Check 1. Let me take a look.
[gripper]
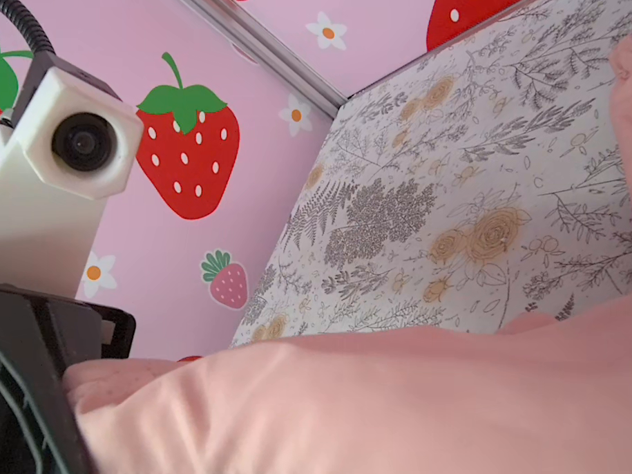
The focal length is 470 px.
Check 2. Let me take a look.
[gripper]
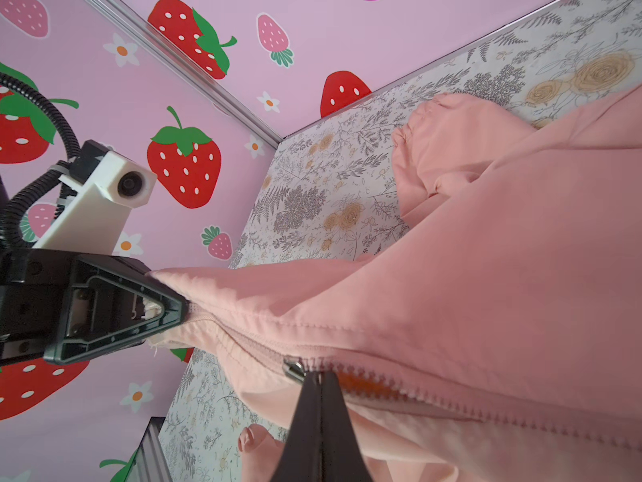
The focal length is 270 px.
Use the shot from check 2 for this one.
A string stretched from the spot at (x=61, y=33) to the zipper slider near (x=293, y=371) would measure 79cm.
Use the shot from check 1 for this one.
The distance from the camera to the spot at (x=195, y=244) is 71cm.
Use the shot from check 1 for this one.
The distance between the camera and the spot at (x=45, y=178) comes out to 15cm.
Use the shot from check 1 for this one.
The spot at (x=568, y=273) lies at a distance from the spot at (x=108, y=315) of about 27cm.
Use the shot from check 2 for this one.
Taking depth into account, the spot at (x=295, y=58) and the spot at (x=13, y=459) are 89cm apart.
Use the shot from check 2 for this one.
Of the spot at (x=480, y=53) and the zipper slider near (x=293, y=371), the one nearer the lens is the zipper slider near (x=293, y=371).
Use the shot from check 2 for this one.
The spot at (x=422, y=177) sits 33cm from the camera.
